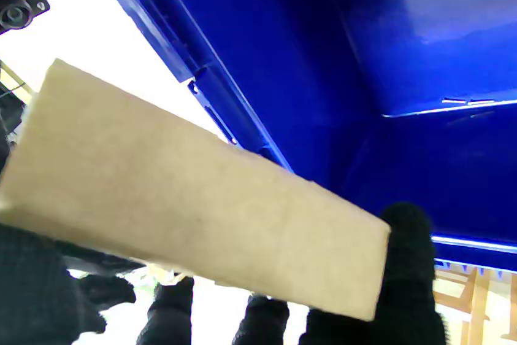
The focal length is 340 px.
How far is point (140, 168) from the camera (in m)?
0.076
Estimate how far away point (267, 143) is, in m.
0.243
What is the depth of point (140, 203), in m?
0.075
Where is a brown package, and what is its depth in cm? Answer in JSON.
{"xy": [125, 184], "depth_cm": 7.4}
